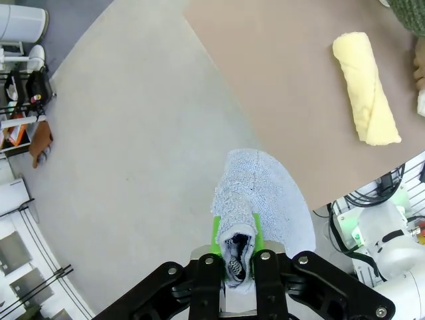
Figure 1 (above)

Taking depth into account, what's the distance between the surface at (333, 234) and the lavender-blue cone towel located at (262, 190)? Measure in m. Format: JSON {"value_m": 0.607}
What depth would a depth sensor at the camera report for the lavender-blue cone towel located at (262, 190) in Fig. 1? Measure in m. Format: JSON {"value_m": 0.181}
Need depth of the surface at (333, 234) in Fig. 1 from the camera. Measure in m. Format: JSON {"value_m": 0.650}
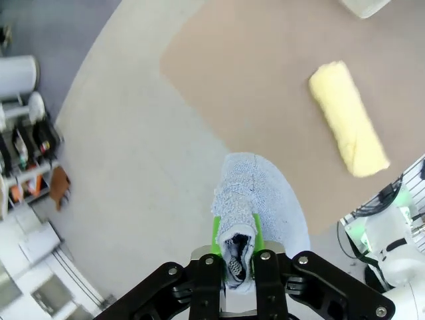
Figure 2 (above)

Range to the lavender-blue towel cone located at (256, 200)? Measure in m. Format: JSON {"value_m": 0.169}
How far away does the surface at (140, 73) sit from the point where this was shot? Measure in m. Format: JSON {"value_m": 1.584}
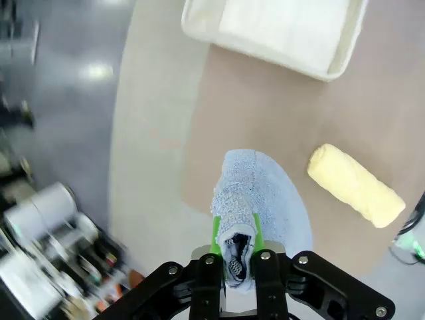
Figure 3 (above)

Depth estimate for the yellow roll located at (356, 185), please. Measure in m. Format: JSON {"value_m": 0.409}
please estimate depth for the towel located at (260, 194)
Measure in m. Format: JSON {"value_m": 0.178}
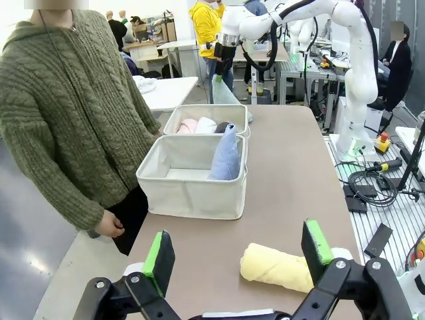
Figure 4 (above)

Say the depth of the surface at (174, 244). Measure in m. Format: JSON {"value_m": 0.600}
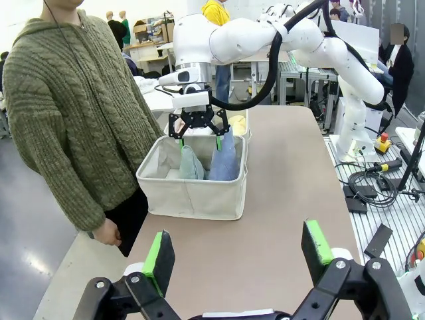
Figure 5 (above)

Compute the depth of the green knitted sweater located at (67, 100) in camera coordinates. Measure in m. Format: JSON {"value_m": 0.495}
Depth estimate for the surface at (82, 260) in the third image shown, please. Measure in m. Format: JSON {"value_m": 2.160}
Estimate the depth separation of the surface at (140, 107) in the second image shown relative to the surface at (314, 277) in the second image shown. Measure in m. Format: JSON {"value_m": 1.578}
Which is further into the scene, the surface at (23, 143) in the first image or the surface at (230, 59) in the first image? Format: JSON {"value": "surface at (23, 143) in the first image"}
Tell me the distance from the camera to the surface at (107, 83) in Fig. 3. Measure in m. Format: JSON {"value_m": 1.754}
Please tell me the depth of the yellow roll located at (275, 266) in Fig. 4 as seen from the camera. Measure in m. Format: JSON {"value_m": 0.448}
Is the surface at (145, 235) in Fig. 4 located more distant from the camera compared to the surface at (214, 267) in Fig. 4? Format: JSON {"value": true}
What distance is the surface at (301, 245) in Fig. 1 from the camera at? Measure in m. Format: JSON {"value_m": 0.190}
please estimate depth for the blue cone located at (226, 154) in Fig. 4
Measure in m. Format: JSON {"value_m": 0.662}
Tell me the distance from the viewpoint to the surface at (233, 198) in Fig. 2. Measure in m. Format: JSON {"value_m": 0.158}
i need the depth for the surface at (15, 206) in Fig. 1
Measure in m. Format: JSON {"value_m": 2.417}
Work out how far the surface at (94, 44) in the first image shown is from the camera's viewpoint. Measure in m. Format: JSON {"value_m": 1.671}
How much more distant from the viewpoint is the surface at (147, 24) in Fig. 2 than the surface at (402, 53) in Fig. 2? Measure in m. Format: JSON {"value_m": 1.086}
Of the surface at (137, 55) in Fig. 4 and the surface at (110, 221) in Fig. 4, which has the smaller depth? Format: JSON {"value": "surface at (110, 221) in Fig. 4"}
